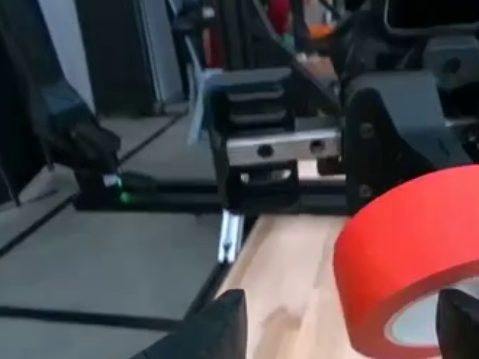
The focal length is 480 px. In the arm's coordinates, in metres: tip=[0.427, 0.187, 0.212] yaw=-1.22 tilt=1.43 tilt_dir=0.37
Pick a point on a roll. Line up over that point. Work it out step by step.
Roll: at (456, 252)
Spot straight below the gripper: (352, 317)
Gap right in the image ≈ 0.023 m
Gap up in the image ≈ -0.002 m
Image right, in the arm's axes = (cos(yaw), sin(yaw)) = (cos(-1.22), sin(-1.22)) = (0.344, -0.939)
Image up, in the arm's axes = (-sin(yaw), cos(yaw)) = (0.939, 0.344)
Move = gap right × image right + gap up × image up = 0.023 × (0.344, -0.939) + (-0.002) × (0.939, 0.344) = (0.006, -0.022) m
New position = tip + move = (0.427, 0.187) + (0.006, -0.022) = (0.433, 0.165) m
Length of the move = √(0.006² + (-0.022)²) = 0.023 m
Lined up already (within 0.02 m)? 0.023 ≥ 0.02, so no
